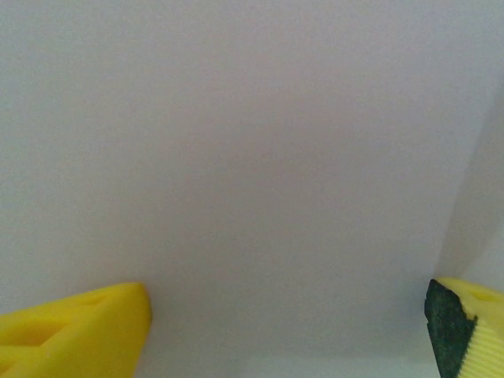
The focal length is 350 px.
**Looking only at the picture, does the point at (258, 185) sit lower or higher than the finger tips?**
higher

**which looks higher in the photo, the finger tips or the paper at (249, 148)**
the paper at (249, 148)

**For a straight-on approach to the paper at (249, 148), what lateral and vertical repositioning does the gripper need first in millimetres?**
left by 9, up by 37

